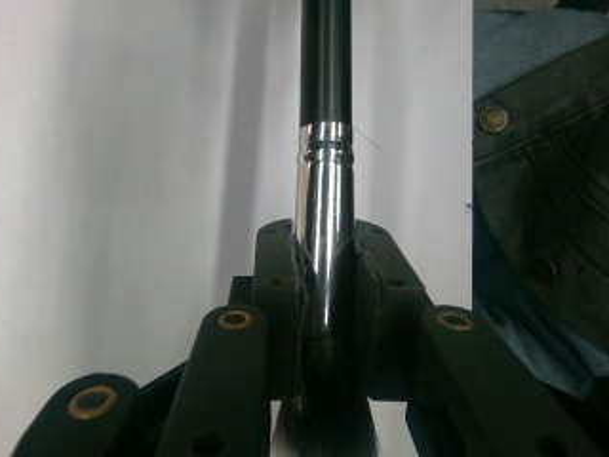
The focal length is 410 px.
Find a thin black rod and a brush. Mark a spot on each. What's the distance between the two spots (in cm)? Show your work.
Thin black rod: at (326, 63), depth ≈ 10.1 cm
Brush: at (324, 425), depth ≈ 8.3 cm
Gap in the image plane ≈ 8.0 cm
Depth gap = 10.1 − 8.3 = 1.8 cm
Total distance = √(gap in the image plane² + depth gap²) = √(8.0² + 1.8²) = 8.2 cm
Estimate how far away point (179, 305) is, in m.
0.158
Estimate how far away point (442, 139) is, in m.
0.164
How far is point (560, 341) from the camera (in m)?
0.250
